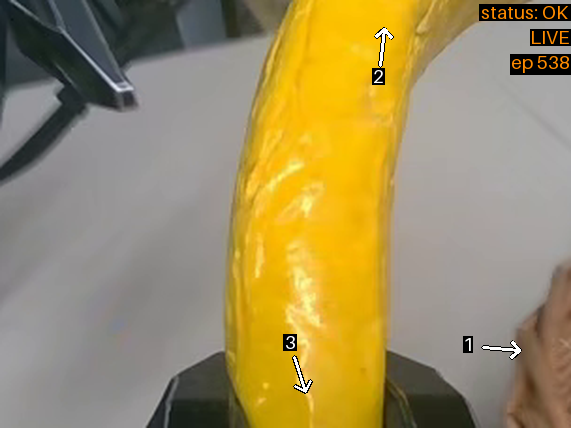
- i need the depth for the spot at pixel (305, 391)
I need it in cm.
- 6.8 cm
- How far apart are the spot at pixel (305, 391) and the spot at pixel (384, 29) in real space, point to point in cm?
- 4.1 cm
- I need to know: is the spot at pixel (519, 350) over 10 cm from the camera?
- yep
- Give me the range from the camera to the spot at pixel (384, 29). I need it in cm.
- 8.5 cm
